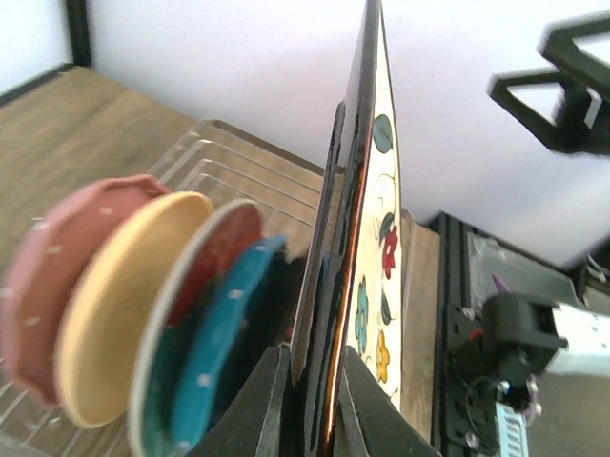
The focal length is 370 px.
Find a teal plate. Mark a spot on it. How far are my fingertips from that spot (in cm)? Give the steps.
Where the fingertips would meet: at (311, 367), depth ≈ 9.5 cm
Teal plate: at (200, 400), depth ≈ 22.3 cm
Ahead = object depth - fingertip depth = 22.3 - 9.5 = 12.8 cm
Right of the fingertips ≈ -6.6 cm
Down from the fingertips ≈ 6.7 cm
Straight-line distance = √(ahead² + right² + down²) = √(12.8² + (-6.6)² + 6.7²) = 15.9 cm
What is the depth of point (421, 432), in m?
0.44
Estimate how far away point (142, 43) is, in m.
0.65
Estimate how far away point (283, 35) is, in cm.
57.7
